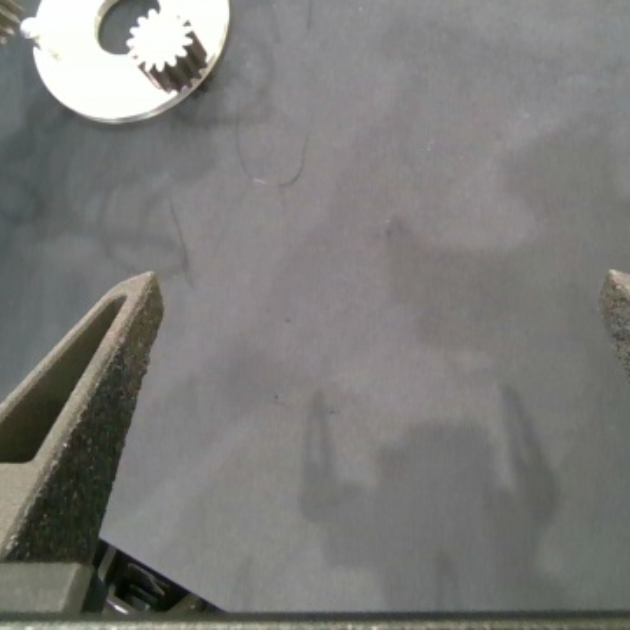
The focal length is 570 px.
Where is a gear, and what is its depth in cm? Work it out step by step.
Position in the image: (167, 49)
Opposite edges: (140, 67), (193, 32)
Apparent span = √((193 - 140)² + (67 - 32)²) = 64 px
True span ≈ 3.6 cm
Depth = focal length × true span / apparent span = 570 × 3.6 / 64 = 32.1 cm
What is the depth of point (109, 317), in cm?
10.6
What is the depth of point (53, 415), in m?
0.09
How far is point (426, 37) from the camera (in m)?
0.34
